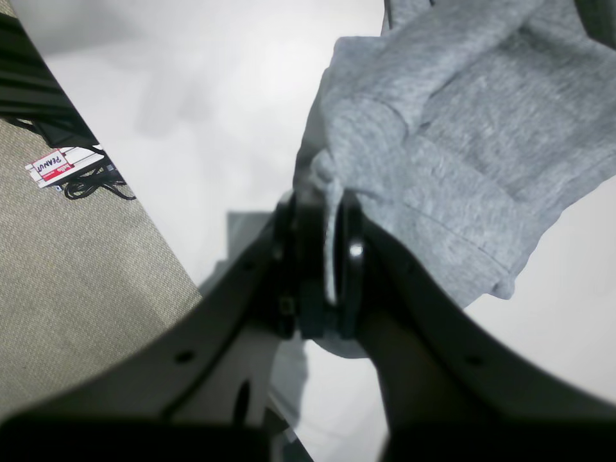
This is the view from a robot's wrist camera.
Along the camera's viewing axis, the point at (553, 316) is 28.9 centimeters out.
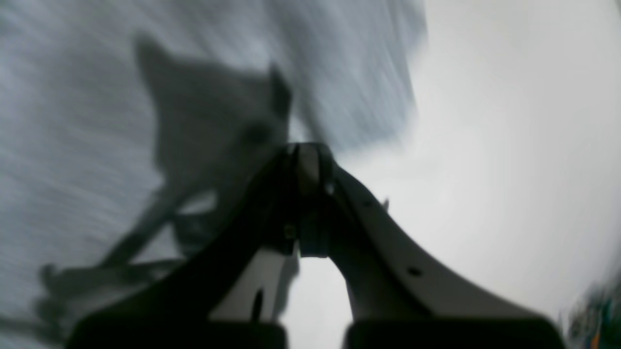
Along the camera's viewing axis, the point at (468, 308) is 4.8 centimeters out.
